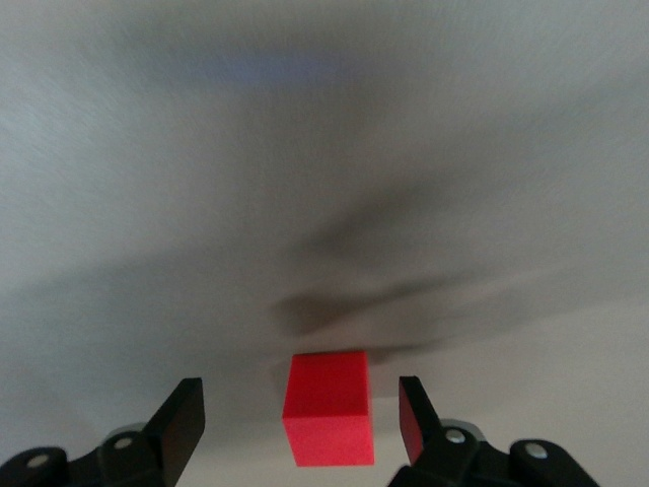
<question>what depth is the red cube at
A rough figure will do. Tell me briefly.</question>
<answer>It's about 17 centimeters away.</answer>
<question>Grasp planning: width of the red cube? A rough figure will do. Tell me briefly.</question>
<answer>Around 4 centimeters, I'd say.</answer>
